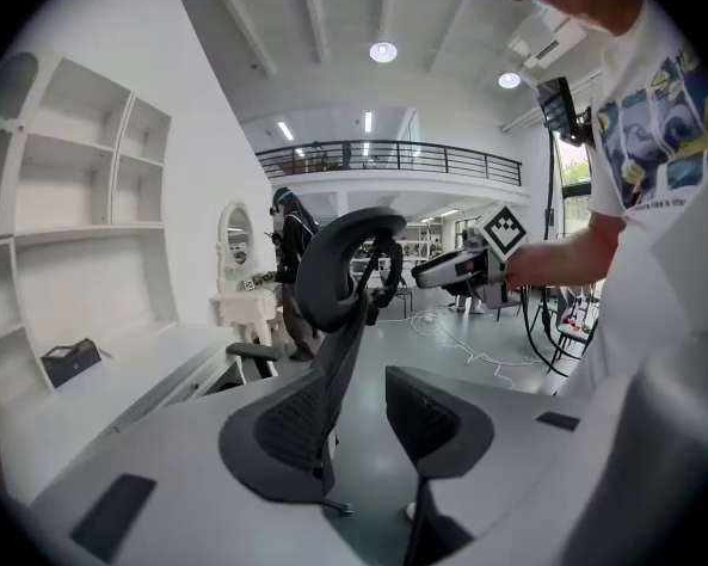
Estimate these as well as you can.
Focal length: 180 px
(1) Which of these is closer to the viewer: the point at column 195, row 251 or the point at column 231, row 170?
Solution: The point at column 195, row 251
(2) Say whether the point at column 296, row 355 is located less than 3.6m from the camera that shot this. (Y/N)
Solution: Y
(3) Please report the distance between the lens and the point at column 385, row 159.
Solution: 3.98m
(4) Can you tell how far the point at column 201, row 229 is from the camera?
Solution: 1.10m
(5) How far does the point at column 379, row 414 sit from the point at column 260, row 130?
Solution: 7.72m
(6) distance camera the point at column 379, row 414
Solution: 1.04m
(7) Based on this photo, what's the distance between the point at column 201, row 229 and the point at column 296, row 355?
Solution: 1.39m
